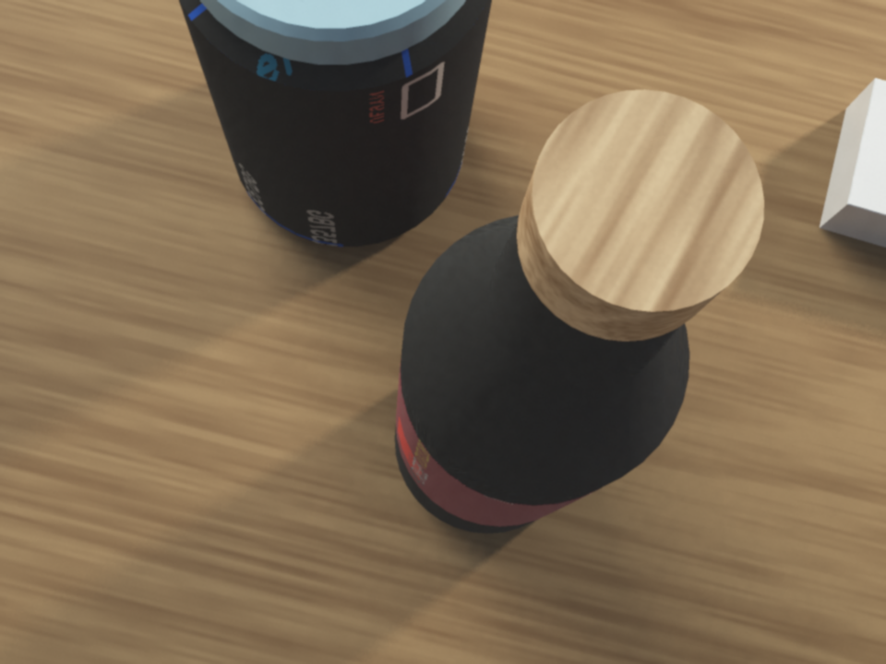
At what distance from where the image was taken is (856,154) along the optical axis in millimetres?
375

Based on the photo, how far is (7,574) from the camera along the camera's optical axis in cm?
35.4

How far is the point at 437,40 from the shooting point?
263mm

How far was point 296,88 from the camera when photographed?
0.262m

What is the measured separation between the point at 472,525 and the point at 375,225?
0.098 meters

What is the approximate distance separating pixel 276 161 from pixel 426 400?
11.5cm

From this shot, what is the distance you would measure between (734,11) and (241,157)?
19.1 cm

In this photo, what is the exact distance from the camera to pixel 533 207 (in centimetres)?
14.5

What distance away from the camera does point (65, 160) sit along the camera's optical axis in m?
0.385

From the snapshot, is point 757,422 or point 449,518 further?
point 757,422

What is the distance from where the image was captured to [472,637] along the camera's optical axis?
1.171ft

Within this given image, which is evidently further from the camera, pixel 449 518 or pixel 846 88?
pixel 846 88

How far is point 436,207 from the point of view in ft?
1.246

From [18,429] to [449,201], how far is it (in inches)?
6.24

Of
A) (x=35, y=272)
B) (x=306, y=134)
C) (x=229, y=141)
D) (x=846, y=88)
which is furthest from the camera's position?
(x=846, y=88)

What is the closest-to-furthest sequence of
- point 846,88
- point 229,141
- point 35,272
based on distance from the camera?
1. point 229,141
2. point 35,272
3. point 846,88

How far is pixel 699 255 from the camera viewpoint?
0.145 m

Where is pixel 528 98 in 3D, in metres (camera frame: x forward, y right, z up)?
(0.399, 0.030, 0.082)

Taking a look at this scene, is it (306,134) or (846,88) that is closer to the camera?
(306,134)

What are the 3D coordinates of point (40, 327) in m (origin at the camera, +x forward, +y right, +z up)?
(0.372, -0.131, 0.001)

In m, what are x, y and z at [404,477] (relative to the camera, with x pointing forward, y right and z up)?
(0.357, -0.012, -0.045)

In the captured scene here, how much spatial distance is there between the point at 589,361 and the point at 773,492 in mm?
221
